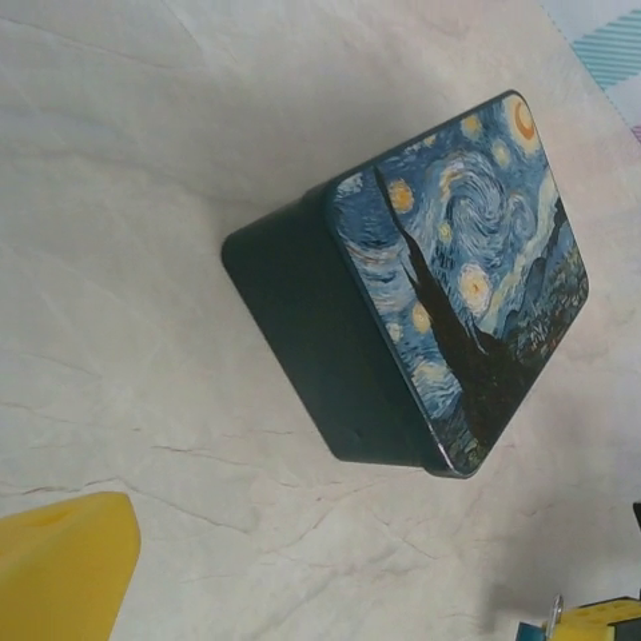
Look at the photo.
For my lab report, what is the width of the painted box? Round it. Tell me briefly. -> Best guess: 13 centimetres.
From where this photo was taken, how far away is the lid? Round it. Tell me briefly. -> About 22 centimetres from the camera.
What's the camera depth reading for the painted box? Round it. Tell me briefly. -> About 20 centimetres from the camera.
